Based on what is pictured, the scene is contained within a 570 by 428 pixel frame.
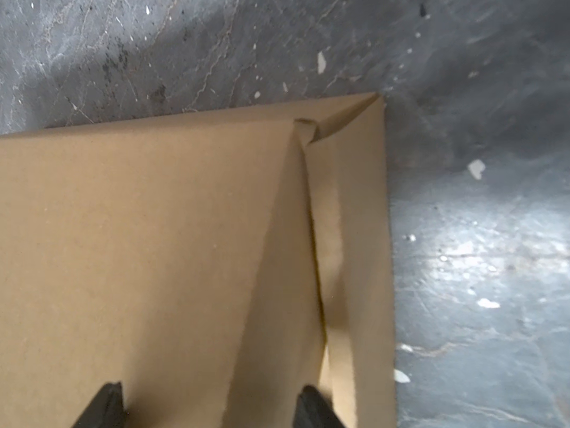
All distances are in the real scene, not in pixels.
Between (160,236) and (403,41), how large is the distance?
9.7 cm

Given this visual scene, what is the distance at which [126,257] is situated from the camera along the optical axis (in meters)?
0.110

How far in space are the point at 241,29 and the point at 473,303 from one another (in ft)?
0.437

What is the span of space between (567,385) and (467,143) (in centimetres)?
8.5

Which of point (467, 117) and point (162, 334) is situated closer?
point (162, 334)

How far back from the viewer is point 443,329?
6.27 inches

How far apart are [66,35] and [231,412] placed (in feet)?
0.758

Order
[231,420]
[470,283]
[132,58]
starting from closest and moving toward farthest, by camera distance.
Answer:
[231,420] < [470,283] < [132,58]

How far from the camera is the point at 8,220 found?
0.159 metres

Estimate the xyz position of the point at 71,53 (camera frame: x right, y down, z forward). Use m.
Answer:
(-0.139, -0.098, 0.208)

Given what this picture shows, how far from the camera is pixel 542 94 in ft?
0.373

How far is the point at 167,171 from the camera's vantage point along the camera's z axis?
0.114 meters

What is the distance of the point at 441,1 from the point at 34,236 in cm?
17.3

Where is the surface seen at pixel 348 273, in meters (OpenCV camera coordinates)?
(0.017, 0.016, 0.113)

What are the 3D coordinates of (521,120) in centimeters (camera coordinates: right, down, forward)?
(6.6, -2.5, 11.8)

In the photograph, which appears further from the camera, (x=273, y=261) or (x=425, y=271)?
(x=425, y=271)

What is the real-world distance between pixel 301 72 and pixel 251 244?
7.9cm

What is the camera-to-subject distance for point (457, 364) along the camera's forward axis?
163 millimetres

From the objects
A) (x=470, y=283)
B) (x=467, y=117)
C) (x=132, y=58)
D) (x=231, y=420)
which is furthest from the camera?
(x=132, y=58)

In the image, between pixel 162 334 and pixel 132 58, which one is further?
pixel 132 58

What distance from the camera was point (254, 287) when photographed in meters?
0.088

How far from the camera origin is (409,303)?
0.162m

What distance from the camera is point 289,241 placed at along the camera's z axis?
9.9 cm
